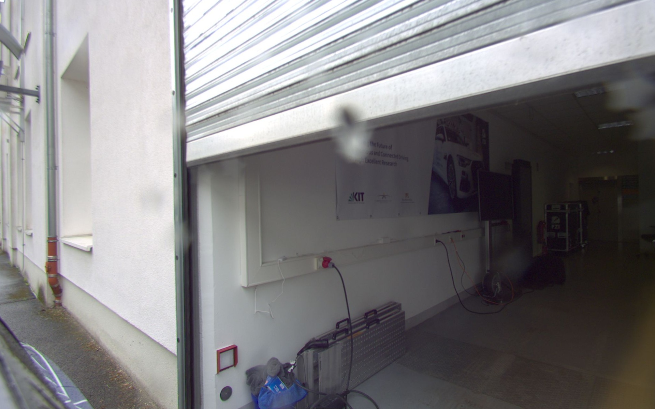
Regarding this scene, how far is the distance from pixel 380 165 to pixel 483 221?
5.08m

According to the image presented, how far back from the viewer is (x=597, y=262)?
39.7 ft

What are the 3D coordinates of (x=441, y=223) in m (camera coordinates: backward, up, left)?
(-4.40, -0.25, -1.54)

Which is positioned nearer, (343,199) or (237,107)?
(237,107)

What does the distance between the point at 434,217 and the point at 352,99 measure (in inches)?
134

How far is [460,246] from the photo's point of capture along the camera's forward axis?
4.54 meters

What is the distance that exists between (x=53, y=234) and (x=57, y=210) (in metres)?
0.35

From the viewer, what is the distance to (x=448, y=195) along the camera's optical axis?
14.8ft

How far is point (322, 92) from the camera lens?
1.37 metres

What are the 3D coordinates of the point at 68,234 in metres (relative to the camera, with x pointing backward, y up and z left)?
(-4.87, -0.43, 3.64)

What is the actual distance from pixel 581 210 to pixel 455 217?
24.7ft

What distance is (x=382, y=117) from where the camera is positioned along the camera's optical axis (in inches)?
40.2

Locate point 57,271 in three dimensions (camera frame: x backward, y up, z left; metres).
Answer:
(-5.09, -0.99, 3.96)

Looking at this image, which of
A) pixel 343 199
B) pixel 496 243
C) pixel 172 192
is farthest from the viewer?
pixel 496 243

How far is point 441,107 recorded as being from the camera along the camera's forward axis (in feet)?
4.39

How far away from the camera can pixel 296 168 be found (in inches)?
52.6

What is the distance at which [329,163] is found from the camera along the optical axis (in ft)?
4.03

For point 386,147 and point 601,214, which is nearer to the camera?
point 386,147

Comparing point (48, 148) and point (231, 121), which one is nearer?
point (231, 121)

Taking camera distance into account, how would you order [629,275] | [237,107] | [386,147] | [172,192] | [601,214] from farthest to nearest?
1. [601,214]
2. [629,275]
3. [172,192]
4. [237,107]
5. [386,147]

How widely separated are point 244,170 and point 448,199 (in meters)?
3.15

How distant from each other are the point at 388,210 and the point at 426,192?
0.85 m

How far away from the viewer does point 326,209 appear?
2847 millimetres
